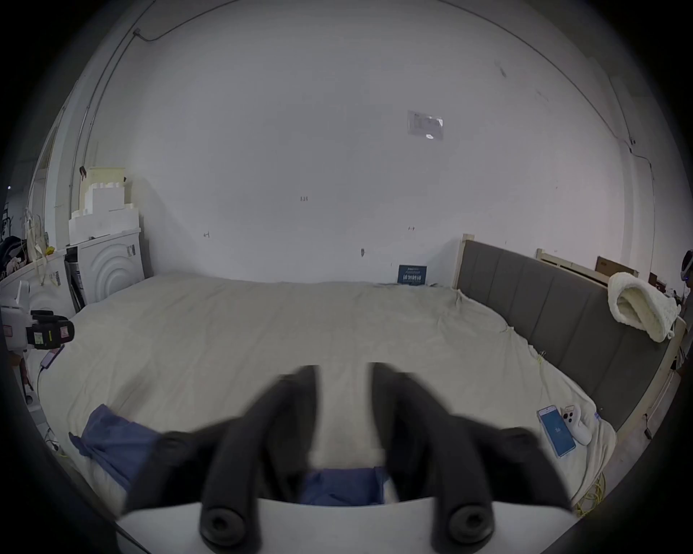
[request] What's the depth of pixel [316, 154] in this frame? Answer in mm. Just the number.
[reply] 987
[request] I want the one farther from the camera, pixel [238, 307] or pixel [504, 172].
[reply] pixel [504, 172]
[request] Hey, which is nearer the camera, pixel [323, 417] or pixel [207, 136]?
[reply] pixel [323, 417]
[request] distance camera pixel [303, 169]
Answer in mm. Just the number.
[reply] 1010
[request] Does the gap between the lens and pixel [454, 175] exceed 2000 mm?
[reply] no
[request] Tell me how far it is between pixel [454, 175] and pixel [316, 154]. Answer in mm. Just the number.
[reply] 823
